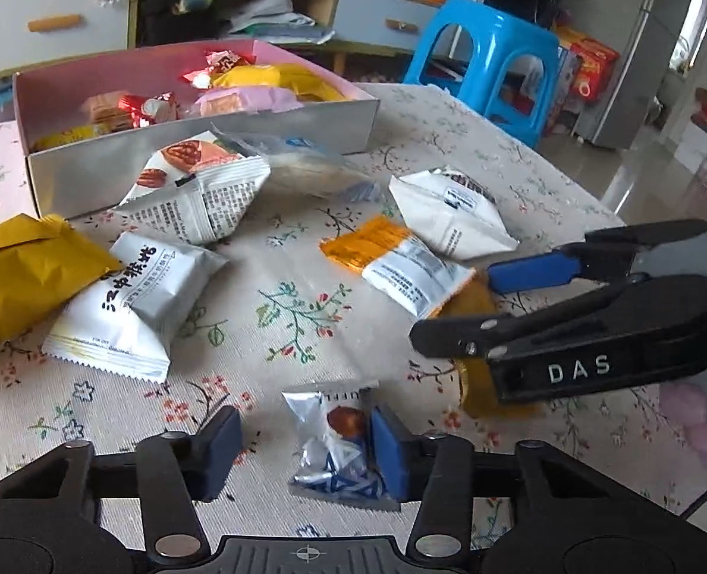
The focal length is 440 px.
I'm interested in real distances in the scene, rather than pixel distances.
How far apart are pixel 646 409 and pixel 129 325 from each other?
0.274 m

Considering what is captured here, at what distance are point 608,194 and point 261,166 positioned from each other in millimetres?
1867

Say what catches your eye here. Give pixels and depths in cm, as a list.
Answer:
- pink-lined box (204, 122): 23.3 cm
- blue stool (487, 60): 98.1 cm
- small silver packet (339, 449): 14.3 cm

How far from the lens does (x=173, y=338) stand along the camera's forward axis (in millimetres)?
180

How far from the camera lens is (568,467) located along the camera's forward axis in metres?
0.082

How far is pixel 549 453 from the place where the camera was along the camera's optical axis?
89 millimetres

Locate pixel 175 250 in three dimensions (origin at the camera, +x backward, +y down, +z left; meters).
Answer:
(-0.193, -0.018, 0.082)

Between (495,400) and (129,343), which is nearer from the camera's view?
(129,343)

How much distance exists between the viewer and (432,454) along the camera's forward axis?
0.098m

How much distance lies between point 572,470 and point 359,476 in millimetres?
79

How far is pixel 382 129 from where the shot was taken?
401mm

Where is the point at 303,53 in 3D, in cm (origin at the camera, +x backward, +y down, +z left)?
(-110.6, -65.0, 12.4)

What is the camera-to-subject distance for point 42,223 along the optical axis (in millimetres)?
170

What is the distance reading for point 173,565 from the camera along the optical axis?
0.170 feet

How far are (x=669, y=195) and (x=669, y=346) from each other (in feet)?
8.685

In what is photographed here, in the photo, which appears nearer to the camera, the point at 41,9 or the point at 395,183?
the point at 395,183

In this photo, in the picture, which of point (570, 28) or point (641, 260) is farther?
point (570, 28)

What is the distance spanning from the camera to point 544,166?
1.507 feet
